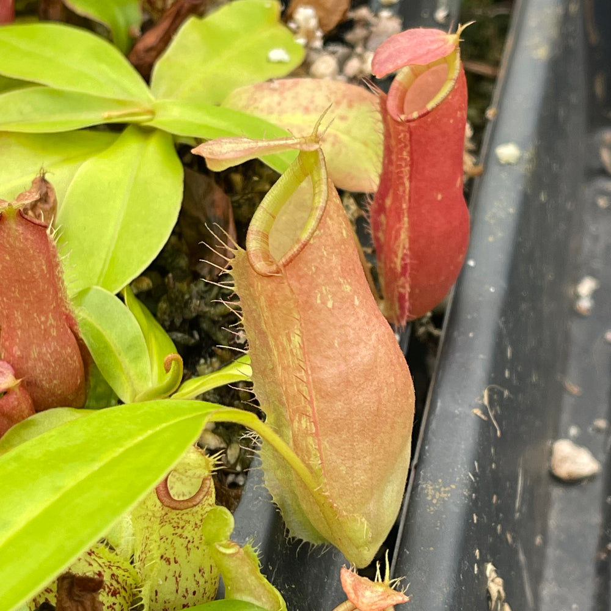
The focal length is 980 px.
* **the pitcher mouth near (288, 215) len:** 2 cm
* **object width the green leaf near (120, 210):** 2 cm
* **the pitcher mouth near (288, 215) z-depth:** 16 cm
